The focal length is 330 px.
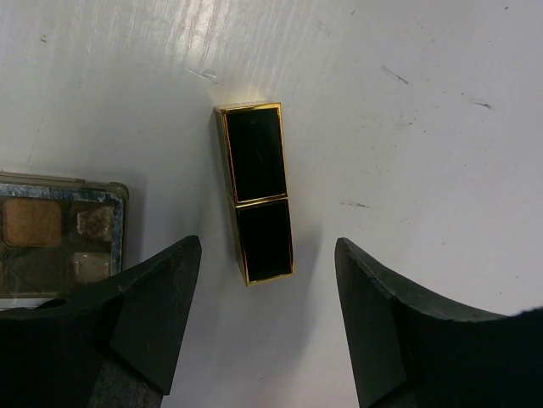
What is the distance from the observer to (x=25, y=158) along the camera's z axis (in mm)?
123

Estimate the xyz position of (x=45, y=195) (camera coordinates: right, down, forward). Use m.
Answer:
(-0.088, -0.002, 0.124)

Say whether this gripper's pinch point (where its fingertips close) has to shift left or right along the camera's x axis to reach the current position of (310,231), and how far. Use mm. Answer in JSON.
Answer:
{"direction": "right", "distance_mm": 21}

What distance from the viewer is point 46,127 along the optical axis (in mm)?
122

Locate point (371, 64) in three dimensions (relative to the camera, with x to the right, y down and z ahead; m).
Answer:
(0.042, -0.062, 0.150)

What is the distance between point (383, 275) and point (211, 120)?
0.295 ft

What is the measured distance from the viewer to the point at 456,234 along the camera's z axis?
0.197 m

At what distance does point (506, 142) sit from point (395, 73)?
8.5 cm

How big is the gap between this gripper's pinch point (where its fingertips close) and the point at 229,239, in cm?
1.9

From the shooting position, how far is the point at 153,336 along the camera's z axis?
98 mm

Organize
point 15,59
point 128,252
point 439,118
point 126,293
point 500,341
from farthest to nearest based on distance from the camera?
point 439,118 > point 128,252 > point 15,59 > point 126,293 > point 500,341

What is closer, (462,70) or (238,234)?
(238,234)

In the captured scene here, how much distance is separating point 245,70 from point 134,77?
0.043 m

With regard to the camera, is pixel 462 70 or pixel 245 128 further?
pixel 462 70

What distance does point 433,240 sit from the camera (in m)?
0.194

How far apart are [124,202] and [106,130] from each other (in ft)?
0.094

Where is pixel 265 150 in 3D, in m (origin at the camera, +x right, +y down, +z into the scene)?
(-0.005, -0.019, 0.126)

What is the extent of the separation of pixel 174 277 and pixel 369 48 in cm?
12.6

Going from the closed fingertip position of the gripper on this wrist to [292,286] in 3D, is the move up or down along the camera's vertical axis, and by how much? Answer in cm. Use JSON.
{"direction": "down", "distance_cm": 2.6}

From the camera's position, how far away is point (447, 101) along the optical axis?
167 mm

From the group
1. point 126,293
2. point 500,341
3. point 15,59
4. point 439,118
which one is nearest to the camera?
point 500,341

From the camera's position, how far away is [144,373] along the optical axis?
0.300 ft

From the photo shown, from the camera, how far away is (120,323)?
0.253 ft

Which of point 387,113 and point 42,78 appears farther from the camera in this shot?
point 387,113

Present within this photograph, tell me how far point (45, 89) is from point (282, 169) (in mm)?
90

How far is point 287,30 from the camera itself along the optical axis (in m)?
0.135

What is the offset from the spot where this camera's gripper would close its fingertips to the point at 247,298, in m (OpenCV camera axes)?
(-0.010, 0.030, 0.020)
